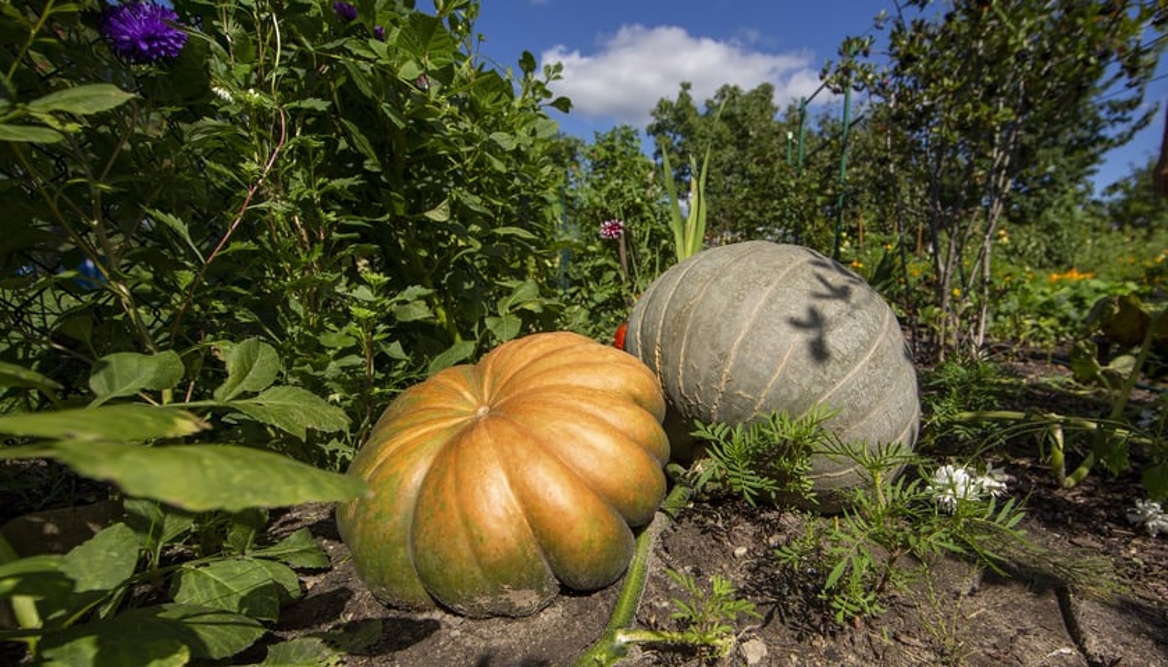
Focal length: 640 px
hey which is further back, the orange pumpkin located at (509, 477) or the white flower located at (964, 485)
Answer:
white flower
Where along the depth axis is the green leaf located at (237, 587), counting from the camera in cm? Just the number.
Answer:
57.0
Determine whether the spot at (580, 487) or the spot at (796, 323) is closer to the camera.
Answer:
spot at (580, 487)
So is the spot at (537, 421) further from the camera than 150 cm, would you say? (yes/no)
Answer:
no
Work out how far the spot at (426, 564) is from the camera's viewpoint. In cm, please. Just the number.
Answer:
61.8
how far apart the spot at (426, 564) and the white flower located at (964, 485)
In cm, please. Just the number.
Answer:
59.7
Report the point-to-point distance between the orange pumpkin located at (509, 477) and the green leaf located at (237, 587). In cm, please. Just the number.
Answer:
25.6
